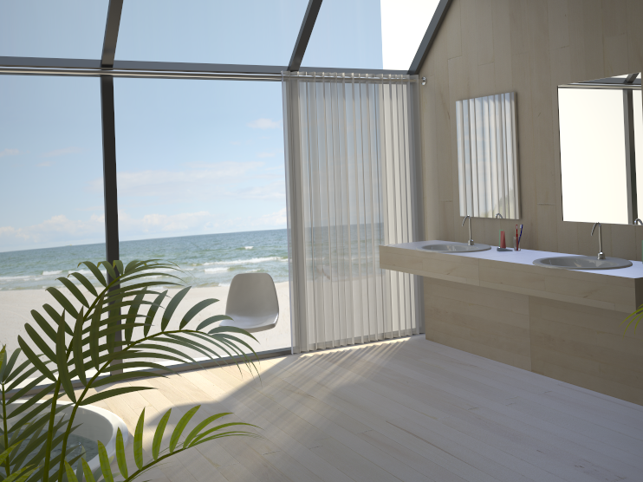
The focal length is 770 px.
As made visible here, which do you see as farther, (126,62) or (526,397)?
(126,62)

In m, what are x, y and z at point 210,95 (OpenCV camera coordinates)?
(-2.29, -2.97, 15.55)

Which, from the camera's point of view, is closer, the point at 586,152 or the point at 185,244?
the point at 586,152

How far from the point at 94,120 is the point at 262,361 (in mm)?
10607

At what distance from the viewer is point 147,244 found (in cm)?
1547

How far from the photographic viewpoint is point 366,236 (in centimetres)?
592

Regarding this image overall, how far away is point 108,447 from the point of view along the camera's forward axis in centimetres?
354

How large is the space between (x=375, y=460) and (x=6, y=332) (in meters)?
12.5

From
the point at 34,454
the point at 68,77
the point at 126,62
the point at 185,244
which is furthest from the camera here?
the point at 185,244

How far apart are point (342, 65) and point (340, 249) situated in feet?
35.5

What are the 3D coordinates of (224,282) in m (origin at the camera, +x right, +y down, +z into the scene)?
(-2.00, 0.83, 15.93)

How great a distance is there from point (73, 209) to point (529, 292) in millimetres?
12109

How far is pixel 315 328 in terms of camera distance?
5.78 metres

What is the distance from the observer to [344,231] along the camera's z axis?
5.88 metres

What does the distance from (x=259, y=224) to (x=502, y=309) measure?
11.0m

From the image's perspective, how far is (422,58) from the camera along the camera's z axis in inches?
238

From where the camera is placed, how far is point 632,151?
14.3 feet

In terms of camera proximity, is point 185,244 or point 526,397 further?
point 185,244

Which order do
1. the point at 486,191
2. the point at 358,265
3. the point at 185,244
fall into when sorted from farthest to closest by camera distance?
the point at 185,244 > the point at 358,265 > the point at 486,191

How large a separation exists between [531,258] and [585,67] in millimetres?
1216

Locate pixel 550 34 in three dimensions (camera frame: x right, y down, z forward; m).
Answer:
(1.48, -1.33, 4.81)

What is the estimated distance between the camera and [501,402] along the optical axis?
14.7 ft

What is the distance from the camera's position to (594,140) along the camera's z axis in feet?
15.0
